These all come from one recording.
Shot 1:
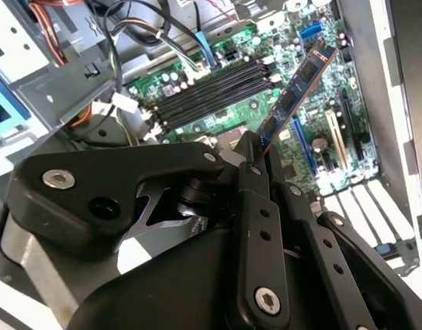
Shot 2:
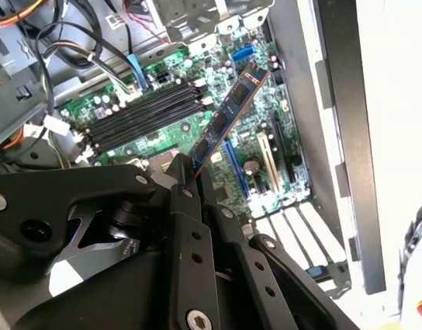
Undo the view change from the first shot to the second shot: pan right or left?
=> Left.
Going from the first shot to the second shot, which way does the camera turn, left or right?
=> Right.
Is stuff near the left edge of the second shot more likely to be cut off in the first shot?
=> No.
